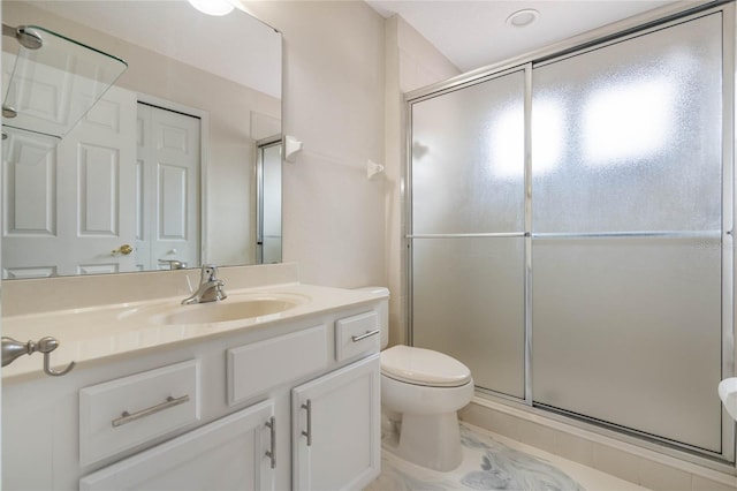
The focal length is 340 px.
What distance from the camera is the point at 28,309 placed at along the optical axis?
2.96 ft

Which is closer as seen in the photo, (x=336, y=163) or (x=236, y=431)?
(x=236, y=431)

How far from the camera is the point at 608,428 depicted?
1.51 metres

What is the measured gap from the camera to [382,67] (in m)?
2.14

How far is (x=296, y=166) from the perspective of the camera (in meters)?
1.60

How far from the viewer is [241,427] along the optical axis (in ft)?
2.72

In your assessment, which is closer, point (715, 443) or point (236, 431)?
point (236, 431)

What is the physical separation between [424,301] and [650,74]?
1.49 metres

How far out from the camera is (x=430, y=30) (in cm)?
220

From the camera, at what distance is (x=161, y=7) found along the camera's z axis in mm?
1178

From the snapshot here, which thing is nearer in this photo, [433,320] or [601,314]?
[601,314]

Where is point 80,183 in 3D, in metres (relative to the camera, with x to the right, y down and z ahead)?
(-0.84, -0.18, 0.99)

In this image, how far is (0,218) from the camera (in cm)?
84

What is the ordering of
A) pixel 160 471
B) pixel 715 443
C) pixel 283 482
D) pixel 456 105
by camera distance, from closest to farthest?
1. pixel 160 471
2. pixel 283 482
3. pixel 715 443
4. pixel 456 105

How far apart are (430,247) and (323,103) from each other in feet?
3.30

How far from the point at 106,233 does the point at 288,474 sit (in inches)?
35.0

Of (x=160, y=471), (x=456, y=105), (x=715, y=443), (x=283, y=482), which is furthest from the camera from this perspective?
(x=456, y=105)

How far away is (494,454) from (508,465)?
0.28ft

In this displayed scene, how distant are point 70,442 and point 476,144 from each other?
193 cm

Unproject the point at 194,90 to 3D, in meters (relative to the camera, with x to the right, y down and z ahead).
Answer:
(-0.64, -0.57, 1.26)

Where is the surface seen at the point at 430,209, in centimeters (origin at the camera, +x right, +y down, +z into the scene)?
(37, -22, 208)

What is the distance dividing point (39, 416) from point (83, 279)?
530 mm

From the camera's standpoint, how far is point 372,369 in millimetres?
1218
